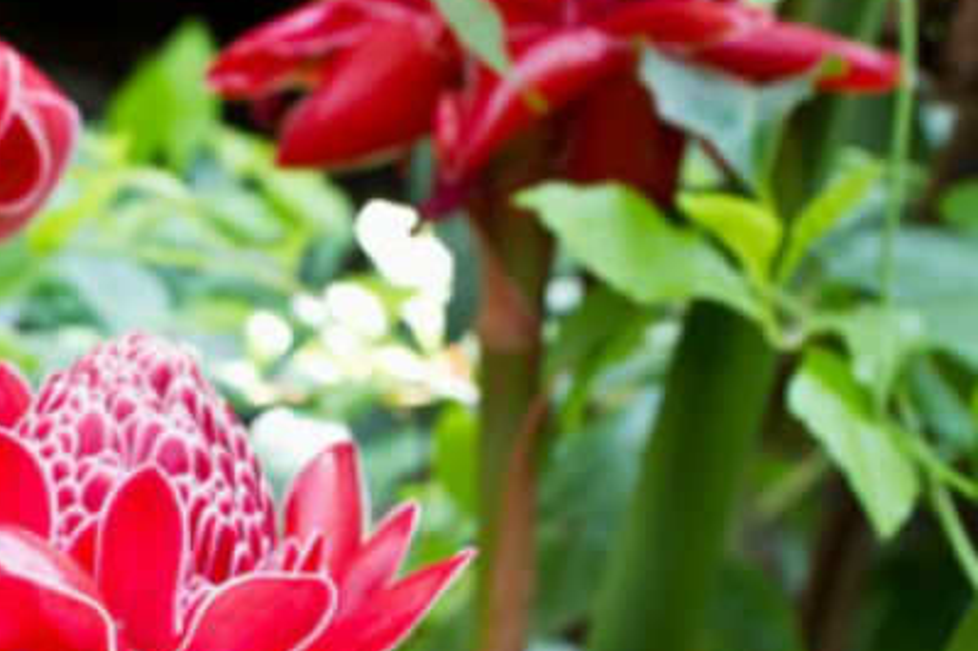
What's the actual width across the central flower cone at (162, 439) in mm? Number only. 41
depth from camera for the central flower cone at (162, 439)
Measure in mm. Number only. 583
